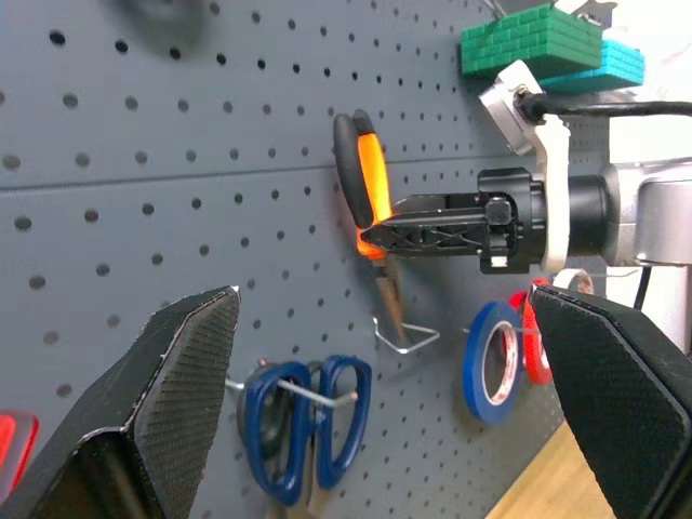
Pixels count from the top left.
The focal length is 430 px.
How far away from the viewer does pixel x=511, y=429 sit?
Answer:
I'd estimate 49.8 cm.
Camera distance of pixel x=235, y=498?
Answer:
Its depth is about 24.7 cm.
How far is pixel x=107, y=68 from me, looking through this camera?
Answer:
Depth: 19.1 cm.
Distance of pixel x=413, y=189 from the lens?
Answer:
That's 33.5 cm.
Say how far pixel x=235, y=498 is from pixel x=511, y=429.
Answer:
That's roughly 36.6 cm.
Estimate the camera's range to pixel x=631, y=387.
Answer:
Close to 6.8 cm.
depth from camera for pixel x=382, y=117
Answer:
Around 31.1 cm.
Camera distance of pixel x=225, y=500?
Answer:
About 24.3 cm from the camera.
